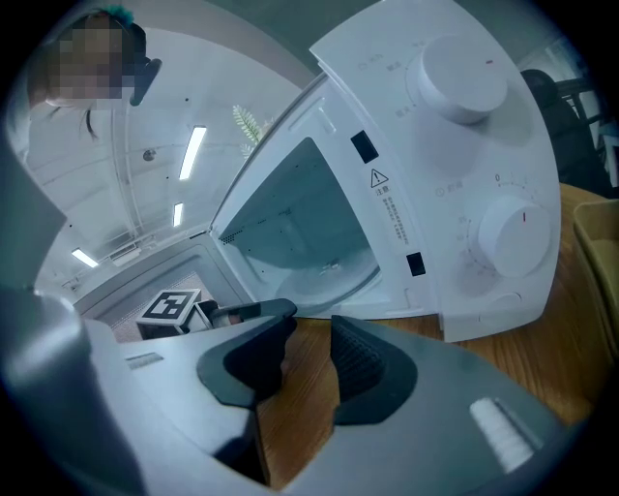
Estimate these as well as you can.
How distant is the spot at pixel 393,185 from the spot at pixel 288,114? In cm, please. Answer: 10.8
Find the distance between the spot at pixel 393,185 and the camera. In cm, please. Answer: 9.2
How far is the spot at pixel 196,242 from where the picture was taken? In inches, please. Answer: 10.0
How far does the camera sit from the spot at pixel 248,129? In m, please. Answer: 0.181
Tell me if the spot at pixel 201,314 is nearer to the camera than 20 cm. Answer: yes
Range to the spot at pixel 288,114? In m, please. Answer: 0.104
